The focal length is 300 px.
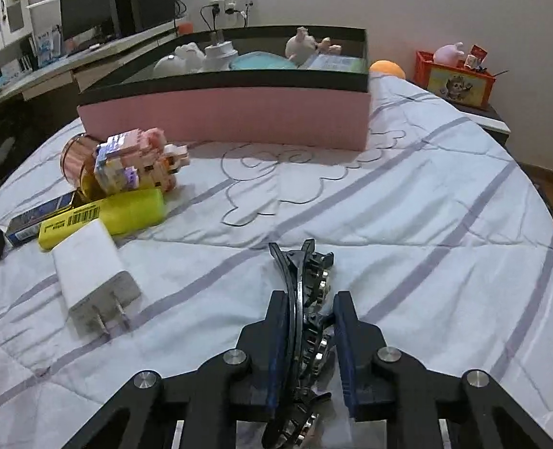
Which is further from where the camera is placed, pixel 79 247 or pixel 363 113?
pixel 363 113

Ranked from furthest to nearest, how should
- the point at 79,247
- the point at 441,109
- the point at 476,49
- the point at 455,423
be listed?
the point at 476,49, the point at 441,109, the point at 79,247, the point at 455,423

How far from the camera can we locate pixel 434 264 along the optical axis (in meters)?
0.127

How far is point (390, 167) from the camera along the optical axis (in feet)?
0.599

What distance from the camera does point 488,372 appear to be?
0.282ft

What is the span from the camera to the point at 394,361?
0.228 feet

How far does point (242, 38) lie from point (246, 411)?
0.430m

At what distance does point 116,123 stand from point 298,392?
26.6 centimetres

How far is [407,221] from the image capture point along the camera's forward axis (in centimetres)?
14.8

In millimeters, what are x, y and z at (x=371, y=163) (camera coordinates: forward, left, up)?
(189, -63, 42)

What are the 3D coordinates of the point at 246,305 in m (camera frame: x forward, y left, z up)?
(0.126, 0.014, -0.035)

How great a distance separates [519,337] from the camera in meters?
0.092

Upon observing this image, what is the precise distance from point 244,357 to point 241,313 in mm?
48

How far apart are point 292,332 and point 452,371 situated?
0.066 m

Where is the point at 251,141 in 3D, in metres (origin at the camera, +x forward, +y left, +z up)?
(0.222, 0.020, 0.064)

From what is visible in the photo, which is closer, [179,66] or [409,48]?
[179,66]

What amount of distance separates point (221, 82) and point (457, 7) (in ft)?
4.276

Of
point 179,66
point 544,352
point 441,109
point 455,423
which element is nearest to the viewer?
point 455,423

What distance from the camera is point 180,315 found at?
125 mm

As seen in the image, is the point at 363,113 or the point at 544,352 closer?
the point at 544,352

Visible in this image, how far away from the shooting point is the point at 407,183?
0.170 metres

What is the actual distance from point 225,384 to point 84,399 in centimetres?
8.7

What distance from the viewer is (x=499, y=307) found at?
10.5cm
